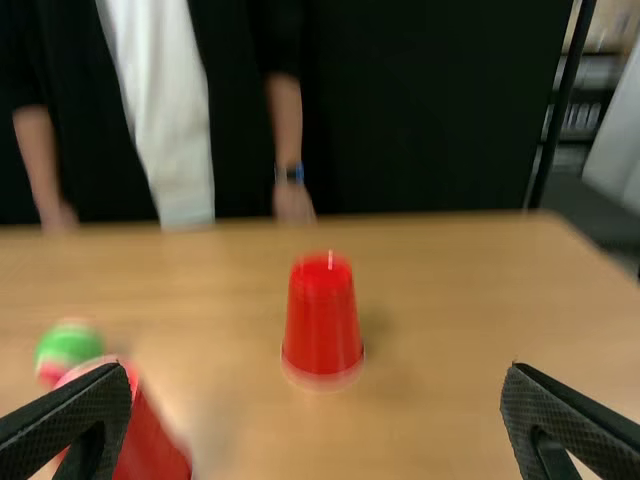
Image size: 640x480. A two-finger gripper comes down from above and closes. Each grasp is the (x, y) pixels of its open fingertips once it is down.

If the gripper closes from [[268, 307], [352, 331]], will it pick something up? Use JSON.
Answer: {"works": false, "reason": "slips"}

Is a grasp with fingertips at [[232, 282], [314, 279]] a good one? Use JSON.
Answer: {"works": false, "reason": "finger_hits_object"}

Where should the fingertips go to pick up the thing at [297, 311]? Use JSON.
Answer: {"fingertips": [[277, 302], [365, 301]]}

